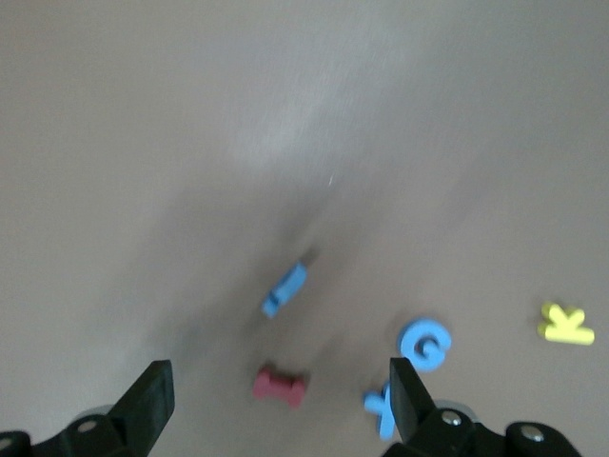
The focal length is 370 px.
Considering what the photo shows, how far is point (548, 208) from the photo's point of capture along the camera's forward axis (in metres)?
0.23

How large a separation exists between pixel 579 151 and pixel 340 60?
160mm

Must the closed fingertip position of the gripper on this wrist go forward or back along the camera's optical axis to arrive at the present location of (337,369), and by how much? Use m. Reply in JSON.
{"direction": "forward", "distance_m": 0.076}

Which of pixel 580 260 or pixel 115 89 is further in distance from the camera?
pixel 580 260

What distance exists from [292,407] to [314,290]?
77mm

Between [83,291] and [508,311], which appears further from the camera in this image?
[508,311]

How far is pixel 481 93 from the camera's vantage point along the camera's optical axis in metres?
0.22

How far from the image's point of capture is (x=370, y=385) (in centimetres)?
24.2

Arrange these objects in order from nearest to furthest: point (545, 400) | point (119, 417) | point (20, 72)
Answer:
point (119, 417), point (20, 72), point (545, 400)

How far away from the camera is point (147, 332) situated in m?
0.23

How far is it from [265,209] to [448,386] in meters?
0.17

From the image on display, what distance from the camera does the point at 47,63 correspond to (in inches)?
7.96

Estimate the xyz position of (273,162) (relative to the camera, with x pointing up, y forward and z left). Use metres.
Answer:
(0.040, 0.218, 0.020)

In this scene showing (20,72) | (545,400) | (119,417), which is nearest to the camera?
(119,417)

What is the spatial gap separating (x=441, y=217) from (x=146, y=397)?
18.5 cm

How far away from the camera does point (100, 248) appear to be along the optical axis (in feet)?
0.71

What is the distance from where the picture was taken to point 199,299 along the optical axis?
0.743 feet

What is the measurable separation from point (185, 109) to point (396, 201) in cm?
13.6

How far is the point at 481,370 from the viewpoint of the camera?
0.807ft

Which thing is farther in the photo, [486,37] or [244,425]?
[244,425]

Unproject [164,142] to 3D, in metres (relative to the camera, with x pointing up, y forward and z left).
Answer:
(0.051, 0.212, 0.082)

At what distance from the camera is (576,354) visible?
248 millimetres

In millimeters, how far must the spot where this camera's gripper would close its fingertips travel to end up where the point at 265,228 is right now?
86

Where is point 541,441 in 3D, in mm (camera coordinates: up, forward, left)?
(-53, 92, -59)

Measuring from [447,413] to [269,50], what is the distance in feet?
0.64

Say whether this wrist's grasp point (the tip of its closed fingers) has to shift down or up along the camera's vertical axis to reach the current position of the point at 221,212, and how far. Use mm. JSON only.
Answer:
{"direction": "up", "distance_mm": 70}

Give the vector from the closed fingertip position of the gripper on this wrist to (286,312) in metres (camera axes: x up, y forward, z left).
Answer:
(0.008, 0.068, 0.002)
